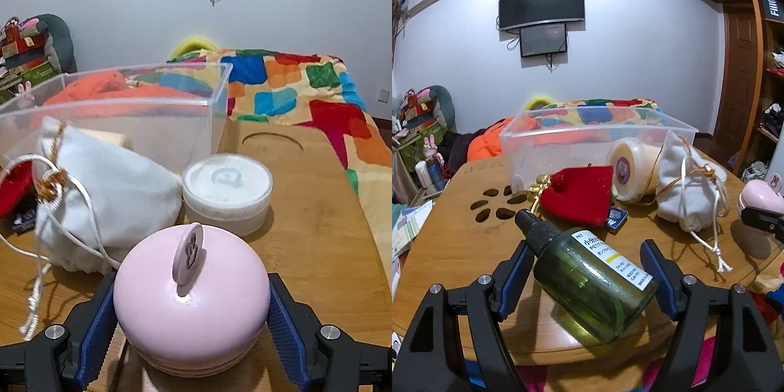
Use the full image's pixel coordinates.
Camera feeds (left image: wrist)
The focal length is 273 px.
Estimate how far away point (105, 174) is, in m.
0.144
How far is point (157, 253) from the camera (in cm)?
10.1
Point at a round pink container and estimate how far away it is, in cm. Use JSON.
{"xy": [191, 302], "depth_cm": 8.5}
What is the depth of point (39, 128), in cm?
22.7
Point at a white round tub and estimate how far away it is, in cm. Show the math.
Pixel: (228, 192)
Edge pixels: (181, 175), (270, 205)
Size in the image = √((270 − 181)² + (205 − 175)²) = 94 px
Real size ≈ 6.5 cm
Distance = focal length × real size / size in the image = 273 × 6.5 / 94 = 18.9 cm
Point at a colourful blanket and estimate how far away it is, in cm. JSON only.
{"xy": [319, 95], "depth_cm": 59.8}
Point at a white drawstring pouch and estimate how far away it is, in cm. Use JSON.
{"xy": [111, 196], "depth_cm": 14.1}
